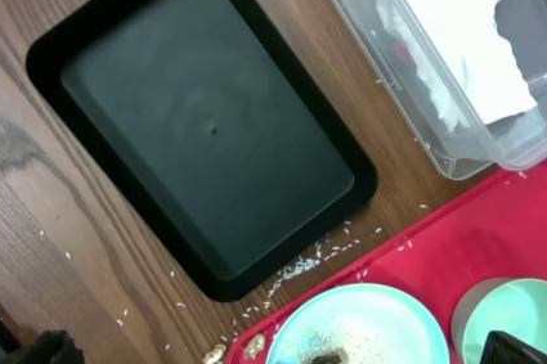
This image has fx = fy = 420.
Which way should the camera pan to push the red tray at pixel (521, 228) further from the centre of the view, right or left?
left
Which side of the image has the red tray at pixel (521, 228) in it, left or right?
right
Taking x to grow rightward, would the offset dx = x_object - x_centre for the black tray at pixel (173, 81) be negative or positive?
negative
